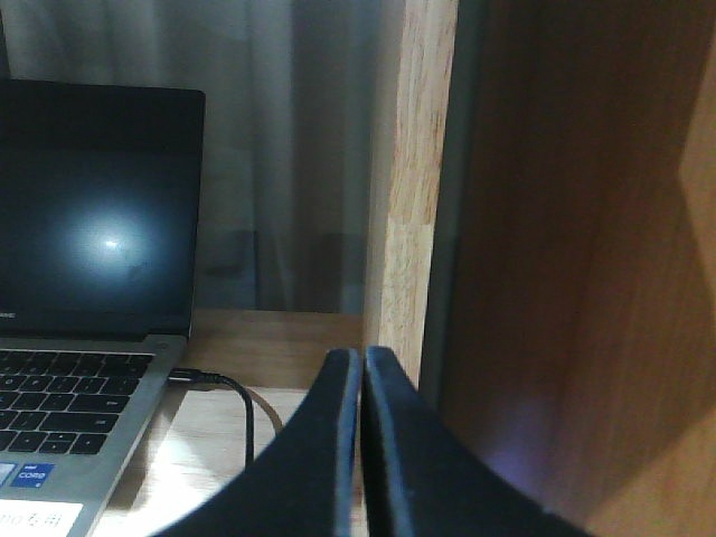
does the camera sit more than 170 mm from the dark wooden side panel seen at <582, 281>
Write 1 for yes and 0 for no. 1
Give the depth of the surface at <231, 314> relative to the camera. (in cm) around 56.0 cm
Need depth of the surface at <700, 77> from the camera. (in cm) around 28.8 cm
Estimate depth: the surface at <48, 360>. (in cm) around 43.9 cm
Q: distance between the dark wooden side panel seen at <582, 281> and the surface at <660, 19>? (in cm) around 17.3 cm
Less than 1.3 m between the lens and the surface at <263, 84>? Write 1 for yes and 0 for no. 1
